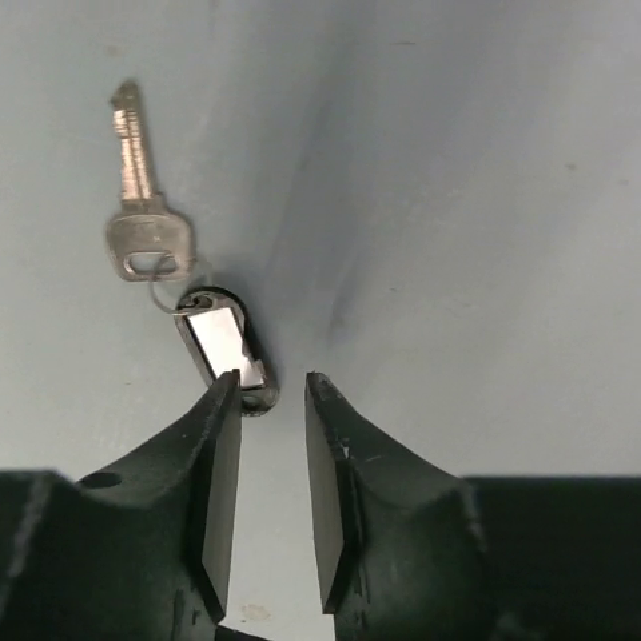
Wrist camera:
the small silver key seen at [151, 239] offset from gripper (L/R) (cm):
left 3.4
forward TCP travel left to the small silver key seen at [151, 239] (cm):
3.1
